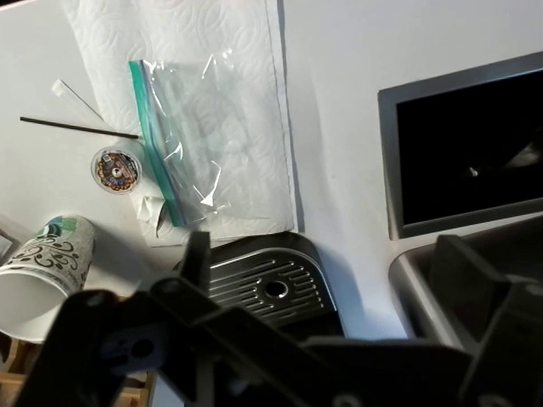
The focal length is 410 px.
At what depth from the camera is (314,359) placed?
8.0 centimetres

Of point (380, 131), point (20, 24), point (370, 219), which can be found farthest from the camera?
point (370, 219)

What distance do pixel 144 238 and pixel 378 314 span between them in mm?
330

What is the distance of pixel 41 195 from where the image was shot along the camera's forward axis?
0.45m

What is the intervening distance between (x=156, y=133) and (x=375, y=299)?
35.8cm

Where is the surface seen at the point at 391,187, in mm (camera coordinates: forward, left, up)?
(479, -135, 17)

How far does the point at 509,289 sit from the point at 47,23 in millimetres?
411

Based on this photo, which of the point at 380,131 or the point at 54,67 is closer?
the point at 54,67

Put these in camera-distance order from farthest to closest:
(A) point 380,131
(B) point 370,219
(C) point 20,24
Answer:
1. (B) point 370,219
2. (A) point 380,131
3. (C) point 20,24

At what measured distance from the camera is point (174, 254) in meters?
0.50

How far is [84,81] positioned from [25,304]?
232mm

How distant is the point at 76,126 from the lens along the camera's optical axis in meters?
0.41

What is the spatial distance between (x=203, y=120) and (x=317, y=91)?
117mm

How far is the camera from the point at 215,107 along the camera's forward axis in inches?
16.26

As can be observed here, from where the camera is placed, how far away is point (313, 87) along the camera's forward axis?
0.41m

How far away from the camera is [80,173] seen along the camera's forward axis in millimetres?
441

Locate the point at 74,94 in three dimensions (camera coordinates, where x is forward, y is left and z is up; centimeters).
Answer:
(39.9, 19.5, 10.8)

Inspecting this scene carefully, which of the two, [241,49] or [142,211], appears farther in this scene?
[142,211]

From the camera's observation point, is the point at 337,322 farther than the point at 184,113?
Yes

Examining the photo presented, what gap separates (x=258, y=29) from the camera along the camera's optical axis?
381 millimetres

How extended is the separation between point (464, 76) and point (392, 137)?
87mm

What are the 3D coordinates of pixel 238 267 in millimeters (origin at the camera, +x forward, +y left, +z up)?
(470, 38, -73)

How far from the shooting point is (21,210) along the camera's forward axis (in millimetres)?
458
